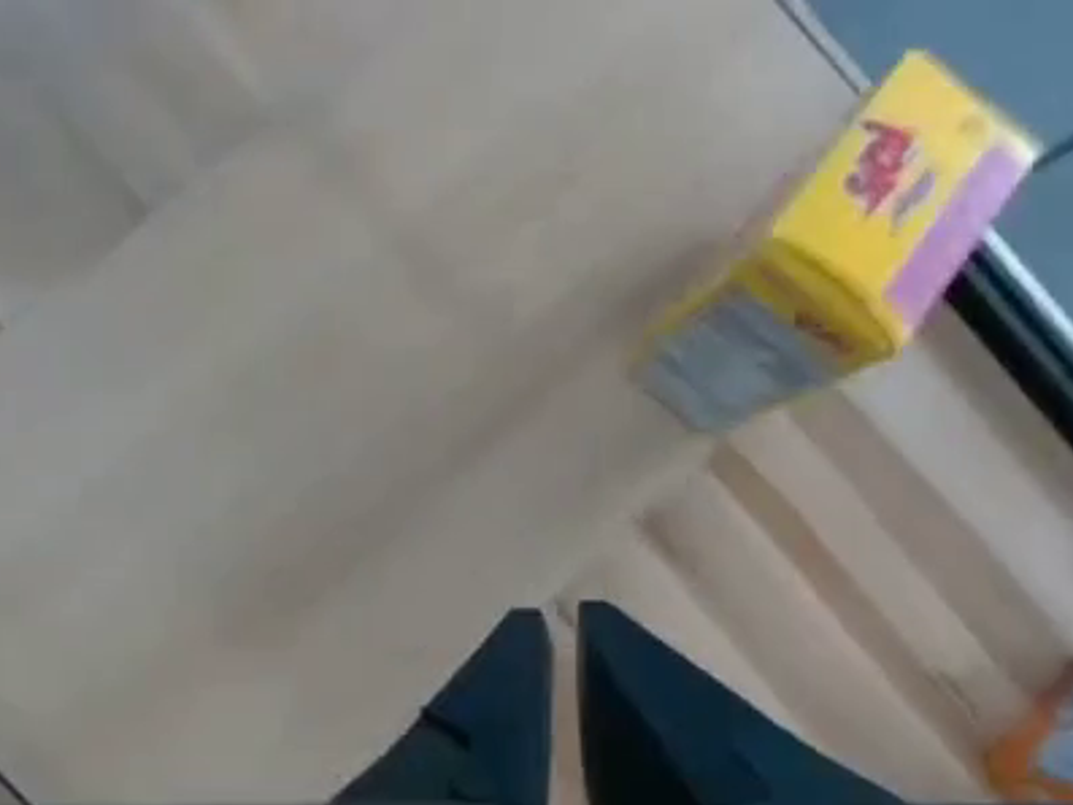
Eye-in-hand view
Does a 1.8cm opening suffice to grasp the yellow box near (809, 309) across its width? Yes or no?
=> No
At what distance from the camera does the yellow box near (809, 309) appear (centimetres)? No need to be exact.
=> 21cm
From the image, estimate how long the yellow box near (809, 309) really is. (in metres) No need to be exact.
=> 0.13m
